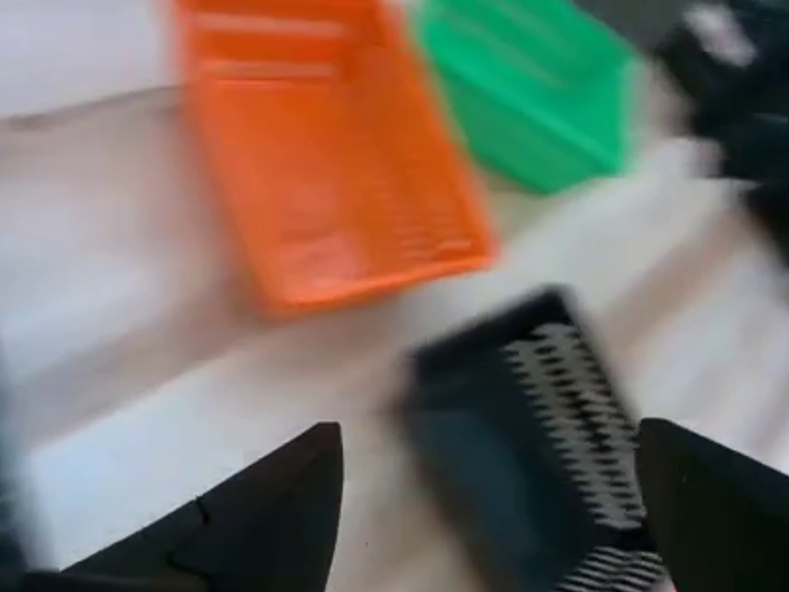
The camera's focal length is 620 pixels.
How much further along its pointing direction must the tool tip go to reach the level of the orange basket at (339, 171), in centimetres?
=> 26.3 cm
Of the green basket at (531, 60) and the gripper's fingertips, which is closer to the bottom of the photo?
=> The gripper's fingertips
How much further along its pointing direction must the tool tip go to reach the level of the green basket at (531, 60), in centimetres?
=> 38.9 cm
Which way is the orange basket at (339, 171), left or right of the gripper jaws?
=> Left
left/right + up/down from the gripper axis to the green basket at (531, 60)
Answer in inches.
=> 2.3 in to the right, then 3.7 in up
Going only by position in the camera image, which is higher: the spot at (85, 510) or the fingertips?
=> The fingertips
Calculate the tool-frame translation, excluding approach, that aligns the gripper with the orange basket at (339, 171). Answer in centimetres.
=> 6.3 cm to the left, then 2.6 cm up
